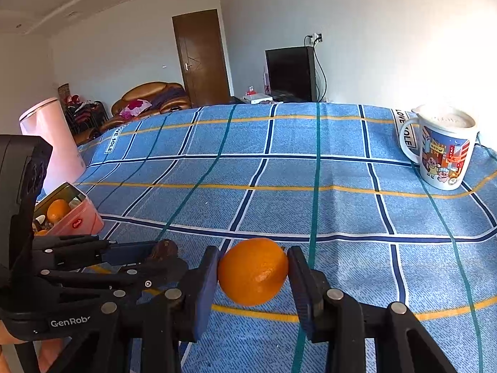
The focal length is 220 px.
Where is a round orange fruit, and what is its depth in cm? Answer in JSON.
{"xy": [253, 271], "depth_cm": 10.2}
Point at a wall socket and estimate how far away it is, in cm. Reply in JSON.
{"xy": [317, 36], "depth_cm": 127.2}
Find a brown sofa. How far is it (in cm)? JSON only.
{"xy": [149, 99], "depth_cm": 313.4}
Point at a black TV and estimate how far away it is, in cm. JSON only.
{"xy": [290, 72], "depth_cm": 154.6}
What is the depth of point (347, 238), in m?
0.179
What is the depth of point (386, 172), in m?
0.262
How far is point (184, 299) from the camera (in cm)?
7.4
